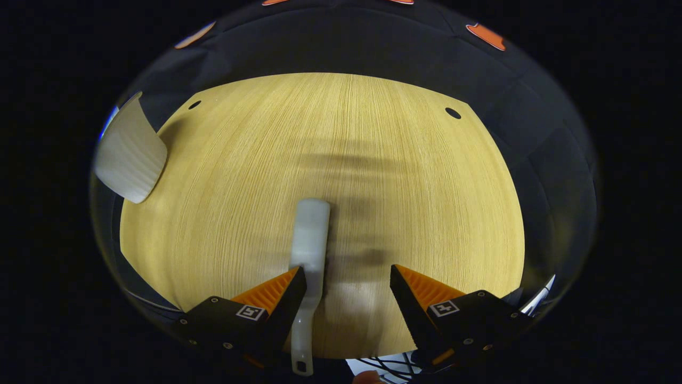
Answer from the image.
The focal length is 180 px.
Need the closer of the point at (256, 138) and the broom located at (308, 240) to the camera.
The broom located at (308, 240).
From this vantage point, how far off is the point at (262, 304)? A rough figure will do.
8 cm.
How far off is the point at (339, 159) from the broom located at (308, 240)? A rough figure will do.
14 cm.
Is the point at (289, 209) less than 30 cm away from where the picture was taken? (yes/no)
Yes.
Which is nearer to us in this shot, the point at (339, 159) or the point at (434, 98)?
The point at (339, 159).
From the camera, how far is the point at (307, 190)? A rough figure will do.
22 cm.
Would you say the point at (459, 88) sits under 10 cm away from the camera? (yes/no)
No.
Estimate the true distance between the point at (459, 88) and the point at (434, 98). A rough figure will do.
13 cm.
